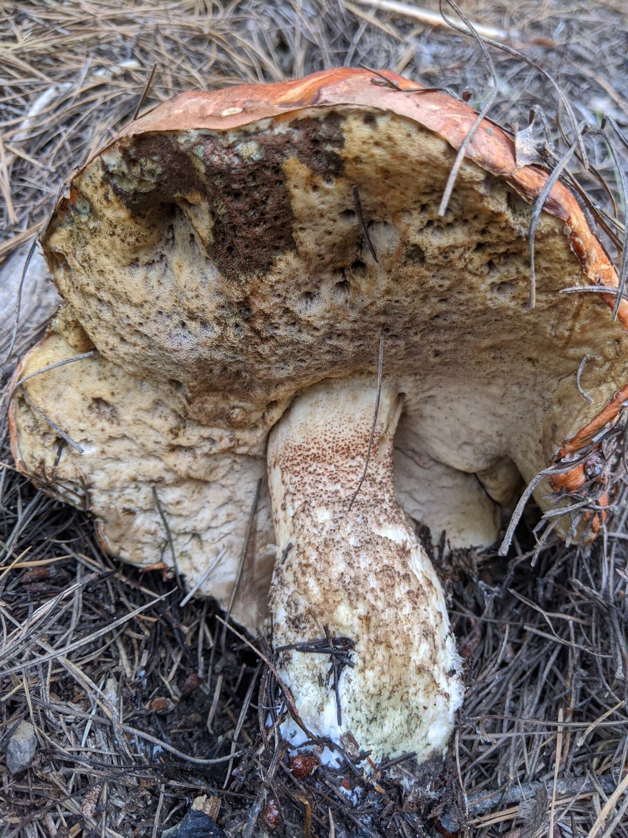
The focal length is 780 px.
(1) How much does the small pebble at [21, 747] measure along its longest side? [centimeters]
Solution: 1.5
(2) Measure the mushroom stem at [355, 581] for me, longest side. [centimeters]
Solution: 11.5
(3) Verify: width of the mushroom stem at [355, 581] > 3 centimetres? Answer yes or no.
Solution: yes
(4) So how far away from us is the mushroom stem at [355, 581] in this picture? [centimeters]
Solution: 23.3
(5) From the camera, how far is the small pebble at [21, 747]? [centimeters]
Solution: 21.2
